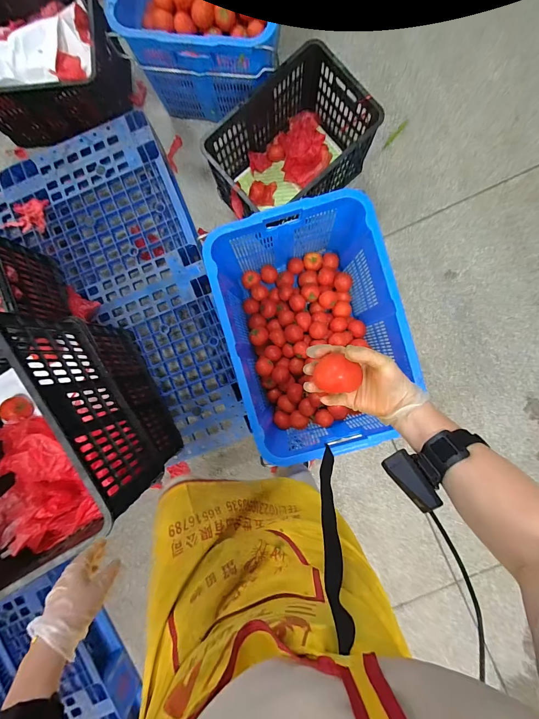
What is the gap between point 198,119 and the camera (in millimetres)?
1177

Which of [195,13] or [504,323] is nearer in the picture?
[195,13]

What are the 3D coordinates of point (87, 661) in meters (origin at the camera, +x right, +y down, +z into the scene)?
(-0.686, 1.136, 1.172)

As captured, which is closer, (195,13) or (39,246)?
(195,13)

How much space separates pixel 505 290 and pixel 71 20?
5.640 feet

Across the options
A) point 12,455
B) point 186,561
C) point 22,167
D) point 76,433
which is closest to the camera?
point 186,561

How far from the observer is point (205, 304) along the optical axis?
107.5 centimetres

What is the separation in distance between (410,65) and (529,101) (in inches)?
18.61

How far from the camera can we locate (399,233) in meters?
1.201

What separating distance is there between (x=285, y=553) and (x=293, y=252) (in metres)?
0.947

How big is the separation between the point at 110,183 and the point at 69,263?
312mm

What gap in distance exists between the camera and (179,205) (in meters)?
1.090

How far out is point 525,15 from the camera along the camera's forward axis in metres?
1.177

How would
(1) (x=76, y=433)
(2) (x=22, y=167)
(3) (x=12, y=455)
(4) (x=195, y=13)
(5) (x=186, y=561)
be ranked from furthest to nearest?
(2) (x=22, y=167), (4) (x=195, y=13), (3) (x=12, y=455), (1) (x=76, y=433), (5) (x=186, y=561)

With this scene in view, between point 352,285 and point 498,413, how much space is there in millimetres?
729

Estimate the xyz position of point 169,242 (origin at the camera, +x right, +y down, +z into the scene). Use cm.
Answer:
(-34.7, -40.6, 108.3)

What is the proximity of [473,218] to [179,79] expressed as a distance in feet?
3.771

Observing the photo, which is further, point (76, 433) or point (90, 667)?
point (90, 667)

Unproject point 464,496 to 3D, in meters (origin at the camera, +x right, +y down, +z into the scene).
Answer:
(0.206, 0.145, 0.329)

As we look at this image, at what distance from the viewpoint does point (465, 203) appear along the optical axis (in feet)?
3.913

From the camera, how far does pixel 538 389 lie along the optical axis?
3.863 ft

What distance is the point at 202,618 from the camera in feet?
1.427

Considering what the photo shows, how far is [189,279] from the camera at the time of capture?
1067 mm
